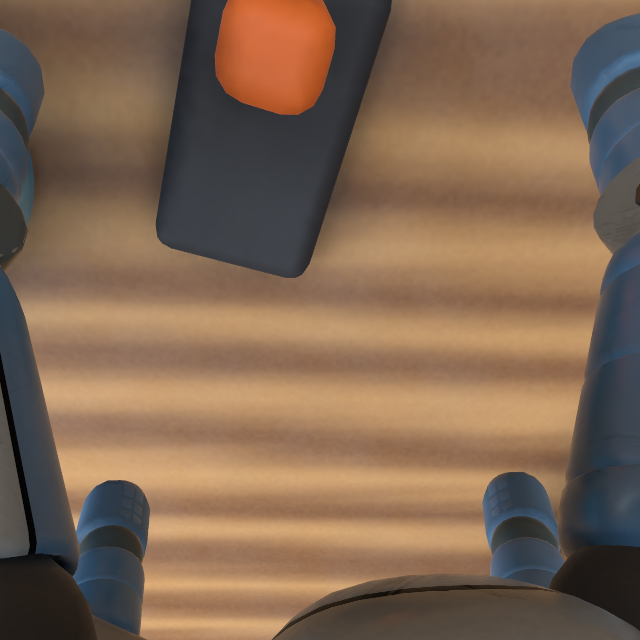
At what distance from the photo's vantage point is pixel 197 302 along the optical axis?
254 mm

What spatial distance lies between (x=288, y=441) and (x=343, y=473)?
38 mm

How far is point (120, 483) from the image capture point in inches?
7.31

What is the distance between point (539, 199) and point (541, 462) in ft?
0.501

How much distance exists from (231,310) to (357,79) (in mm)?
115

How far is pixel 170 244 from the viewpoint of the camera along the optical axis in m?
0.217

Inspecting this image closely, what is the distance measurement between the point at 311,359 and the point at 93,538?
13.3 centimetres

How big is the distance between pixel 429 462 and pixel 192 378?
0.444ft

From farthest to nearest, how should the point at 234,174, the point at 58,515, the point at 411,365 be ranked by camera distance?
the point at 411,365 → the point at 234,174 → the point at 58,515

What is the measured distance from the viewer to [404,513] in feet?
1.084

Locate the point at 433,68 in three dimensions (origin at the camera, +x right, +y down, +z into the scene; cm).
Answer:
(4.1, -9.1, 20.5)

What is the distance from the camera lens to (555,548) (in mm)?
157

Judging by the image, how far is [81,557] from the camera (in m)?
0.155

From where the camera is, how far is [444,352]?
0.889 ft

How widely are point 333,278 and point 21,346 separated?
18.9 centimetres

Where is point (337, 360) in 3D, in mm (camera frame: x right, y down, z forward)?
(8, 19, 272)

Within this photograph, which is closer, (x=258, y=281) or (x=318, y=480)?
(x=258, y=281)

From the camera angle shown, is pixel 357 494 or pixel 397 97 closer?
pixel 397 97

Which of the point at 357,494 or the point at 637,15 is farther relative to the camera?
the point at 357,494

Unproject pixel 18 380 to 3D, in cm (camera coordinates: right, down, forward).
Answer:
(-3.3, 0.7, 6.2)

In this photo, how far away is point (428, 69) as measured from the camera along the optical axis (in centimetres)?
20.5

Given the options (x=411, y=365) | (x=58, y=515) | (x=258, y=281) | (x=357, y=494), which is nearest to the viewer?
(x=58, y=515)

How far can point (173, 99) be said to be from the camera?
20.9 centimetres
